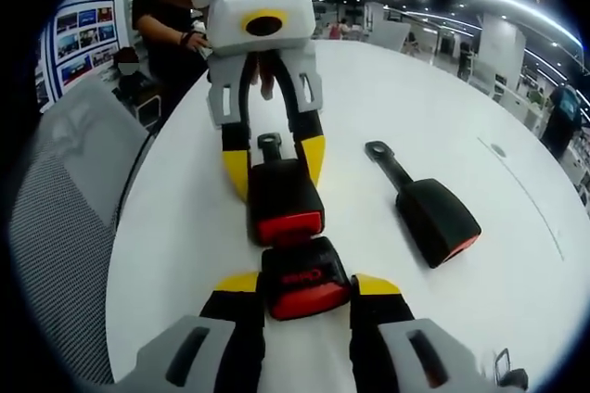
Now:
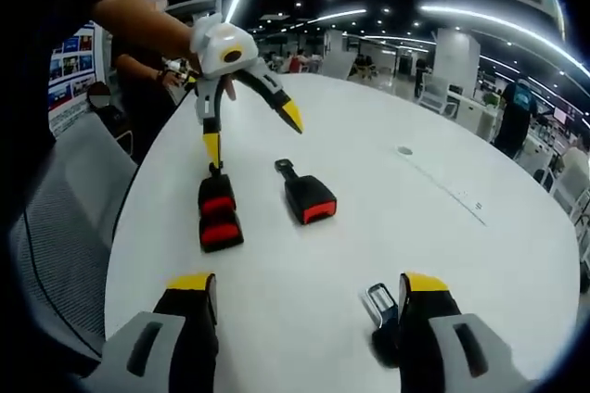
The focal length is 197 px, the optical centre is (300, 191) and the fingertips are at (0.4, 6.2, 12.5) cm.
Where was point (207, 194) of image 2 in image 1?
[266, 202]
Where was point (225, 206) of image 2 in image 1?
[307, 229]
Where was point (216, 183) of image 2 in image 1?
[275, 170]
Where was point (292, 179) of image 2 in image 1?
[407, 182]
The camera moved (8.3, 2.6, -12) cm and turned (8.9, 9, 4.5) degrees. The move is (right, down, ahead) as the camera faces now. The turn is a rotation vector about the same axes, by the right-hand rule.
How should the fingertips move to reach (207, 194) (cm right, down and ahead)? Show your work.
In image 1: (266, 202)
Lens distortion: small
With the camera's turn undone = (266, 202) rotated by (-8.9, -9, -4.5) degrees = (234, 238)
Disparity in y = 238 - 194 = 44 px
Pixels from centre = 238 - 191 = 47 px
Depth = (focal length * move down - pixels from centre * move ahead) / disparity = (197 * 2.6 - 47 * (-12)) / 44 = (512.2 - (-564)) / 44 = 1076.2 / 44 = 24.5 cm
Right of the camera: about -12.6 cm
Down from the camera: about 0.4 cm
Offset = (right, down, depth) - fingertips = (-12.6, 0.4, 24.5) - (0.4, 6.2, 12.5) = (-13.0, -5.8, 12.0) cm
Between the fingers? no
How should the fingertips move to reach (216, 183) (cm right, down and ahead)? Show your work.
In image 1: (275, 170)
Lens distortion: too large to triangulate
Depth: about 25.8 cm
Right of the camera: about -11.7 cm
Down from the camera: about -1.1 cm
Offset = (right, down, depth) - fingertips = (-11.7, -1.1, 25.8) - (0.4, 6.2, 12.5) = (-12.1, -7.3, 13.3) cm
Between the fingers? no
